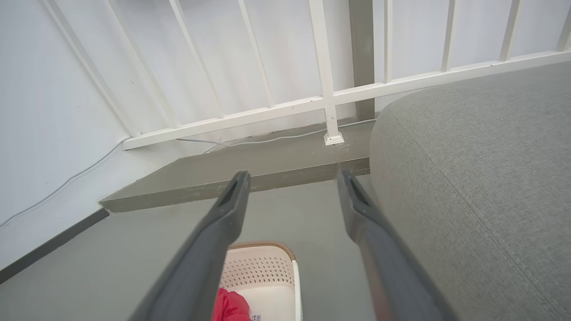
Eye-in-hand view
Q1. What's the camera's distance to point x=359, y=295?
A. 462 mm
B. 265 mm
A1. A. 462 mm

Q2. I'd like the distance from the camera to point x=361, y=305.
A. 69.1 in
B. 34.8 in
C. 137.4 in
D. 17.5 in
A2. D. 17.5 in

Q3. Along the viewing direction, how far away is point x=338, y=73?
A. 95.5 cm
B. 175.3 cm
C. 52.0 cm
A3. A. 95.5 cm

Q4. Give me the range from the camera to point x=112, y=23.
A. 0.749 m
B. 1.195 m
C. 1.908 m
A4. A. 0.749 m

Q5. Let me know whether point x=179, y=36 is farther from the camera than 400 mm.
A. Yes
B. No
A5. A. Yes

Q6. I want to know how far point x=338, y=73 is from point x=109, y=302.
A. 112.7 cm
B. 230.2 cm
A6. A. 112.7 cm

